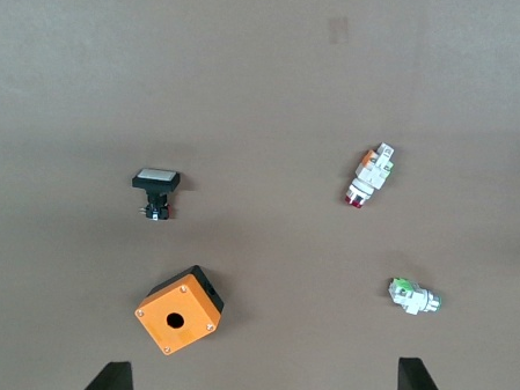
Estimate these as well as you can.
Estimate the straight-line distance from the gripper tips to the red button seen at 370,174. I estimate 39.0 cm.
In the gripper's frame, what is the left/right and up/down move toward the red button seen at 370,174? Shift 9.6 cm to the right and 6.1 cm up.
